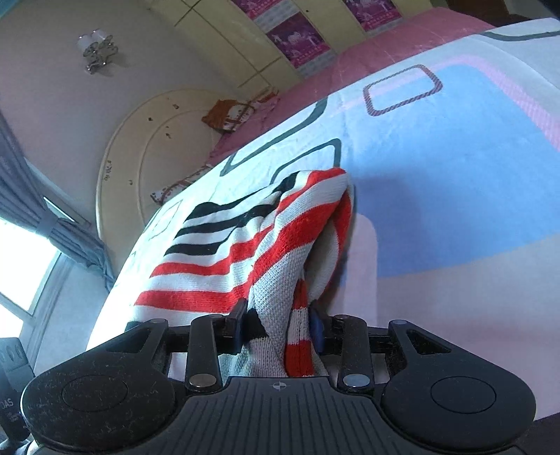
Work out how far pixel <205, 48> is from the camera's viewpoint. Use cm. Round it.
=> It's roughly 187 cm from the lens.
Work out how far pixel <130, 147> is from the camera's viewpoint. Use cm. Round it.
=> It's roughly 117 cm from the lens.
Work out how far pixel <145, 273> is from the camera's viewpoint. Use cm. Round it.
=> It's roughly 45 cm from the lens.
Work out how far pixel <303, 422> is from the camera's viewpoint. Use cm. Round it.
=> It's roughly 4 cm from the lens.
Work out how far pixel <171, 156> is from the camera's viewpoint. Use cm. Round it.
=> It's roughly 138 cm from the lens.
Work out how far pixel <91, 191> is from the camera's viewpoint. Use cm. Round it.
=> It's roughly 101 cm from the lens.
